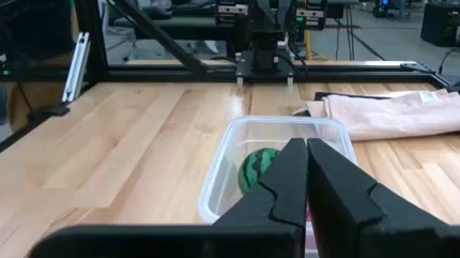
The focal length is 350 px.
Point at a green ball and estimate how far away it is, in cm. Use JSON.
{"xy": [259, 160], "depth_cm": 34.0}
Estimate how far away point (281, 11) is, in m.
0.546
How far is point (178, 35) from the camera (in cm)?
110.5
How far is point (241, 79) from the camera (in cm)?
72.5
